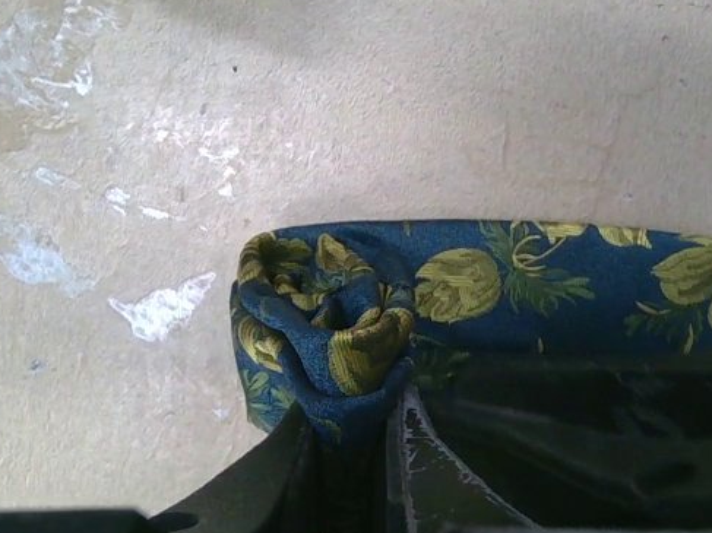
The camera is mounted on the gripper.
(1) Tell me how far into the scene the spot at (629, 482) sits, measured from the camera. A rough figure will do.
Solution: 0.09 meters.
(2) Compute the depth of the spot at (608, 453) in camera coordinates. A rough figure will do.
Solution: 0.10 meters.
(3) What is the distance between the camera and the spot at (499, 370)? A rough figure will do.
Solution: 0.16 meters.
